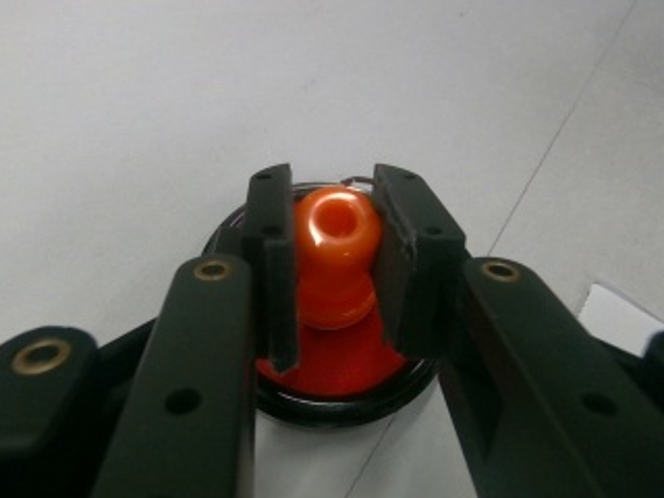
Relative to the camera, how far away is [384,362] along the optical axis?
4.30 inches

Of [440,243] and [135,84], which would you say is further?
[135,84]

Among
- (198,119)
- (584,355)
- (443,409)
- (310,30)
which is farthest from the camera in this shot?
(310,30)

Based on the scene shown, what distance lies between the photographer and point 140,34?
0.582 ft

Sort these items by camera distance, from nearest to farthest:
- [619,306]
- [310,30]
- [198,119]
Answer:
[619,306]
[198,119]
[310,30]

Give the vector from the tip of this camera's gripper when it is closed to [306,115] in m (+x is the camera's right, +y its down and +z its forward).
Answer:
(-0.007, -0.044, 0.056)

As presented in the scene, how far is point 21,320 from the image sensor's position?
0.382ft

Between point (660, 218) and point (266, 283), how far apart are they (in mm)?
144

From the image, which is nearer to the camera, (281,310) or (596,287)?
(281,310)

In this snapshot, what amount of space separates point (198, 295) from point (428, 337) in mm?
43

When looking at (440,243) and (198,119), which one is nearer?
(440,243)

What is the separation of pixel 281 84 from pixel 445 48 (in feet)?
0.234

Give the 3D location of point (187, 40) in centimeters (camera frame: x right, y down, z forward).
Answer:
(-5.8, -8.4, 17.8)

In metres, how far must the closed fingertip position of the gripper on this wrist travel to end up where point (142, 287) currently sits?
0.056

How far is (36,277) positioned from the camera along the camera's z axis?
0.123 metres

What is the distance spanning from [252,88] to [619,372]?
15.0 centimetres

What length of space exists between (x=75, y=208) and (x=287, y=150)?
71 mm

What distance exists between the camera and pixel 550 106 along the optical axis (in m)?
0.177

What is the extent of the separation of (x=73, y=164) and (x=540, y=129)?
0.541ft

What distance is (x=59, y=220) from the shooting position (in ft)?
0.435

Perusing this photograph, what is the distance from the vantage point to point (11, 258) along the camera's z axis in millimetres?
125

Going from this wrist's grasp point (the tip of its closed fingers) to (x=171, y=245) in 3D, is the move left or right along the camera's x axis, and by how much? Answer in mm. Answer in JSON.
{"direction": "left", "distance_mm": 46}

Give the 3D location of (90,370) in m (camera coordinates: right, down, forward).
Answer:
(-0.031, 0.015, 0.055)

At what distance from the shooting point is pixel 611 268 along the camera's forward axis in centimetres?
14.3

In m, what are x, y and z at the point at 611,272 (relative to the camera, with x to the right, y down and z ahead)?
(0.085, 0.007, 0.142)

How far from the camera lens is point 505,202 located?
15.2 centimetres

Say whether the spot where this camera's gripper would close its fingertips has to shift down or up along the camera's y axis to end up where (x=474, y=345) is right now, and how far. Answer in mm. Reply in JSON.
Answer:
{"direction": "down", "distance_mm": 19}
